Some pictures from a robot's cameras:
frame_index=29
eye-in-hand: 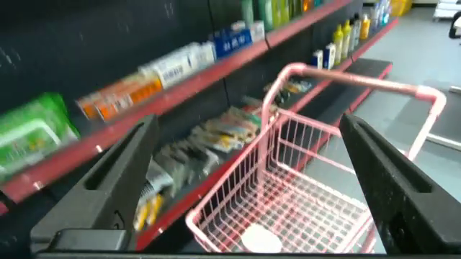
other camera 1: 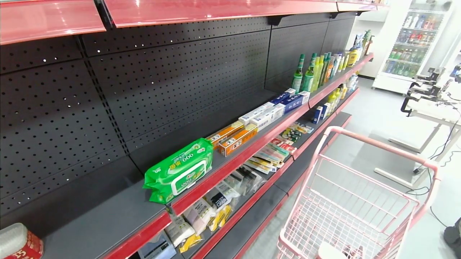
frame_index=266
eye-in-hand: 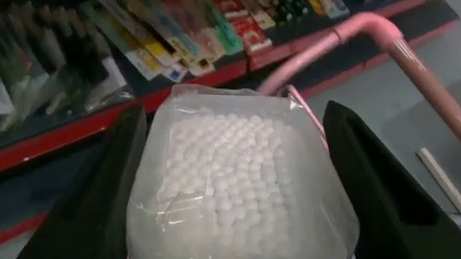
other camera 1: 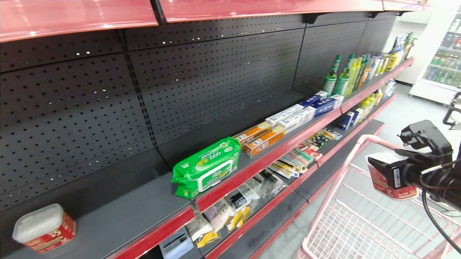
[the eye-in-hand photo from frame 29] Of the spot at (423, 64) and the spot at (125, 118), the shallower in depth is the spot at (125, 118).
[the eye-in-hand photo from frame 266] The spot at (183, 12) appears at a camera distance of eighty-three centimetres.
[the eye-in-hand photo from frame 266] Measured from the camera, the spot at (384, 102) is one hundred fifty-six centimetres away.
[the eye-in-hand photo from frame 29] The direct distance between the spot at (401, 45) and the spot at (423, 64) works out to thirty-six centimetres.
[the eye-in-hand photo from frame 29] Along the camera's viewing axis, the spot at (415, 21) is two hundred fifty-five centimetres out.
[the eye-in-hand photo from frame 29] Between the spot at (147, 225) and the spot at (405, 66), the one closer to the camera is the spot at (147, 225).
